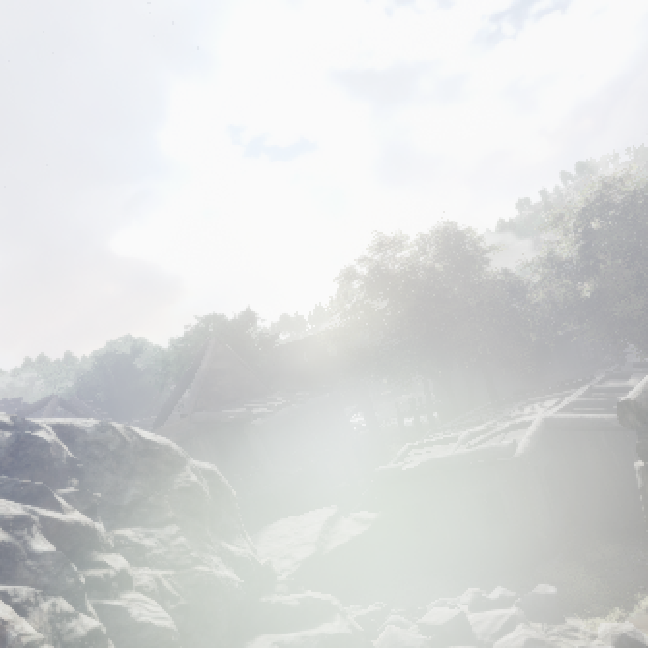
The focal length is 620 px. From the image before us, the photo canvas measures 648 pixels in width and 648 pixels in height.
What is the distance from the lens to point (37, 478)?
6.39 metres

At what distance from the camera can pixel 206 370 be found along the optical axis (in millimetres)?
25786

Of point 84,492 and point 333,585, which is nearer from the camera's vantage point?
point 84,492

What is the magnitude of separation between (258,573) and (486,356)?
2807 cm

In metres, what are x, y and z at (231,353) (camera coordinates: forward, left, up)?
(28.56, 4.27, -1.49)

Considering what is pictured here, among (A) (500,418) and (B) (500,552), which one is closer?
(B) (500,552)

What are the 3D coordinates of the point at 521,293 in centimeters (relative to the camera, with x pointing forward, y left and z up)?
(3329, -1059, 148)

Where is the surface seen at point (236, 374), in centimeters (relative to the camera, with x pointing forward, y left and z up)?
(2845, 400, -247)

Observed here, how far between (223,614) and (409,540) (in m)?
11.1

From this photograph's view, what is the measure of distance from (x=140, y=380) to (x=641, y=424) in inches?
2458

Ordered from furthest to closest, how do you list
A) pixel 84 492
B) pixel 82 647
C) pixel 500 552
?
pixel 500 552
pixel 84 492
pixel 82 647

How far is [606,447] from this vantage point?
1611 centimetres

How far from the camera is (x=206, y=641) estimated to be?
21.9ft

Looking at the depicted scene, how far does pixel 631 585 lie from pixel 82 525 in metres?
12.2

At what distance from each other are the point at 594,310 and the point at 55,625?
27.0 metres

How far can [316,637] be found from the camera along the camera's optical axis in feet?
25.9

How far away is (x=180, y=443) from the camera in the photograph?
23515mm

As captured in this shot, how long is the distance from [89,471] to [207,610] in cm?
224

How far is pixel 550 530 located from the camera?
14.9 m

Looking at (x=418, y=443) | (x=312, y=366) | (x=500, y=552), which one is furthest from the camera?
(x=312, y=366)

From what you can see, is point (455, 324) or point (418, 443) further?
point (455, 324)

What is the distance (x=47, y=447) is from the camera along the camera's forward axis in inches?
258

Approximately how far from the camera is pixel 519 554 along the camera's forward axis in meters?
15.3
